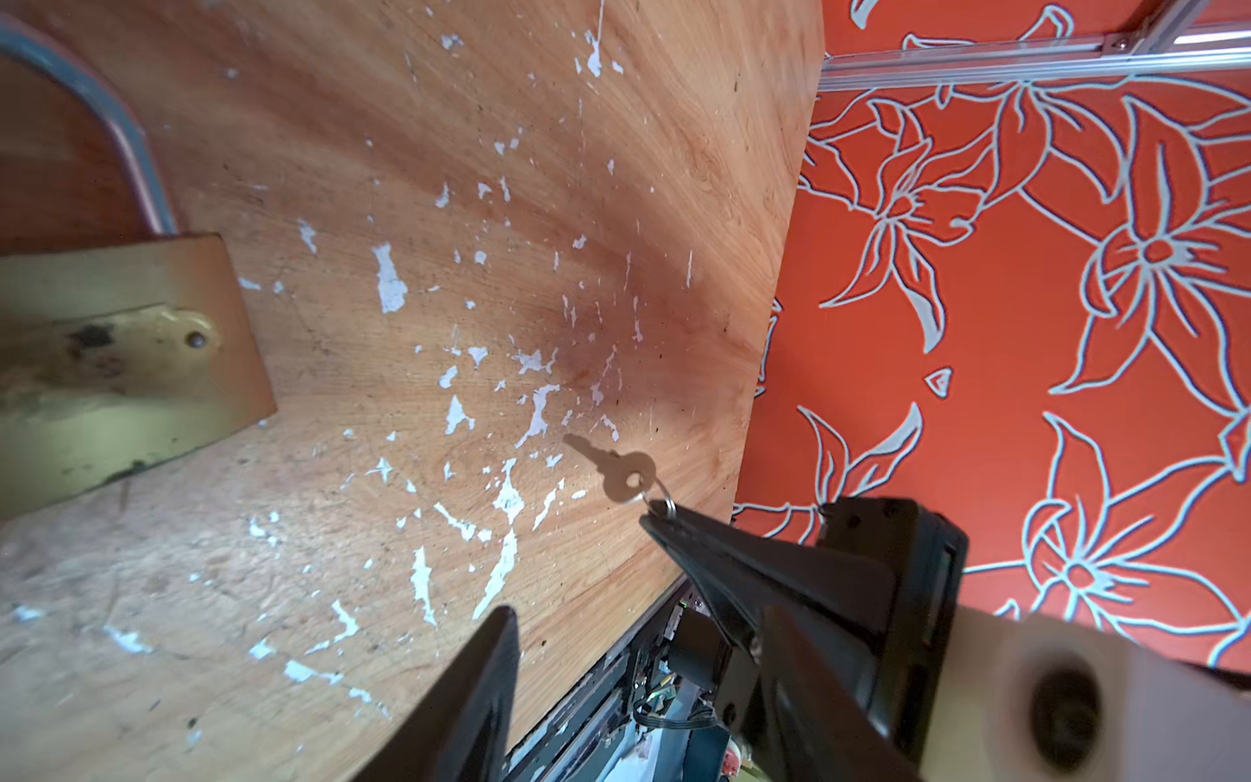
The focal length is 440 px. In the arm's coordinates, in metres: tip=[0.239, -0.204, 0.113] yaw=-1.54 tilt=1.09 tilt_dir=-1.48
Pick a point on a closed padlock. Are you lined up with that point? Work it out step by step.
Closed padlock: pixel (122, 358)
Going straight down, the gripper lands at: (342, 487)
Offset right in the picture ≈ -0.034 m
Offset up in the picture ≈ 0.055 m
Picture right, in the arm's axes = (cos(yaw), sin(yaw)) = (cos(-1.54), sin(-1.54)) = (0.031, -1.000)
Picture up, in the arm's axes = (-sin(yaw), cos(yaw)) = (1.000, 0.031)
Move = offset right * picture right + offset up * picture up = -0.034 * (0.031, -1.000) + 0.055 * (1.000, 0.031) = (0.054, 0.036) m
Target = tip + move = (0.239, -0.204) + (0.054, 0.036) = (0.293, -0.168) m
Length of the move = sqrt(0.054^2 + 0.036^2) = 0.065 m
Lined up (within 0.02 m)? 0.065 >= 0.02, so no
